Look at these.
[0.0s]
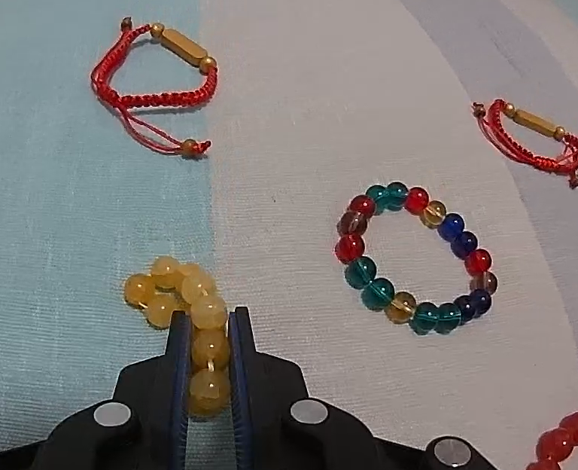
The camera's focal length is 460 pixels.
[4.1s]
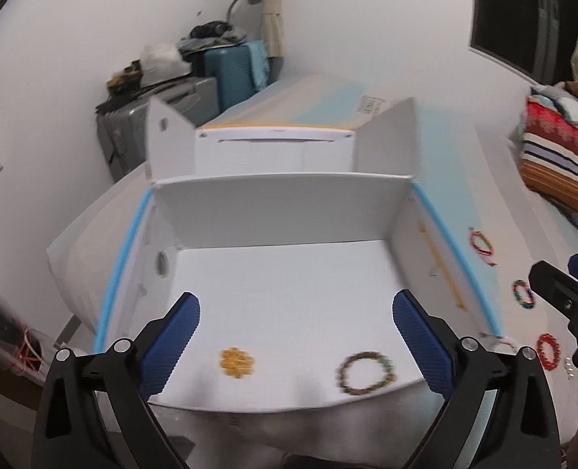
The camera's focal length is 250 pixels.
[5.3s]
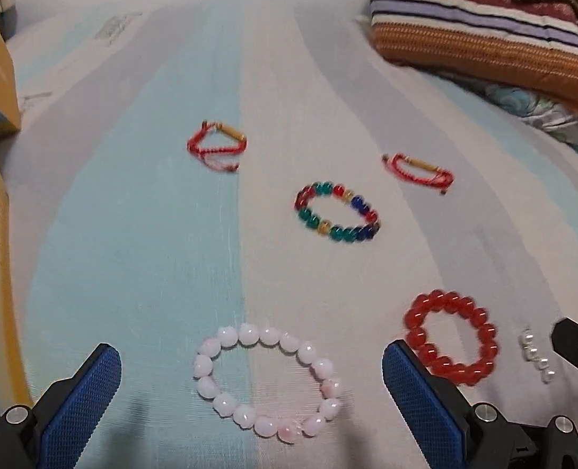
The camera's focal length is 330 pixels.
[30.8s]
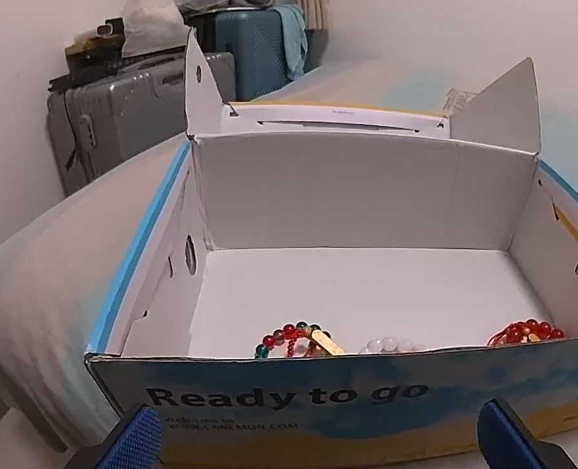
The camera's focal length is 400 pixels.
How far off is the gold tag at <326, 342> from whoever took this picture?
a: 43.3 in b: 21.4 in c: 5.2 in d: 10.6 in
d
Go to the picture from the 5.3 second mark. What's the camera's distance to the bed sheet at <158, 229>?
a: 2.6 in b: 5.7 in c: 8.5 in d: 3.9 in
c
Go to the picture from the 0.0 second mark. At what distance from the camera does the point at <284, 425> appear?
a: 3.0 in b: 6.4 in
a
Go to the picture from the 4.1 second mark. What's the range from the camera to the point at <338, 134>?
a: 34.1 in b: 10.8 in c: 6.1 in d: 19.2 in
d
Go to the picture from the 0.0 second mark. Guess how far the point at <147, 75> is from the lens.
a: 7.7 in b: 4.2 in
a
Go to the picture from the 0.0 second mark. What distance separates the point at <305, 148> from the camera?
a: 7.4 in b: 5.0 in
a
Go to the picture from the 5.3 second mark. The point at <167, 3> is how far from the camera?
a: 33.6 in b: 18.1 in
a
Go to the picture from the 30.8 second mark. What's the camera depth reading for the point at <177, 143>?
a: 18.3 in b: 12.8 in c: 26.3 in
c
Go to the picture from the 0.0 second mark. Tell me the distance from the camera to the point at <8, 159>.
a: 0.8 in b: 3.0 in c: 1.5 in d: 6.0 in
d
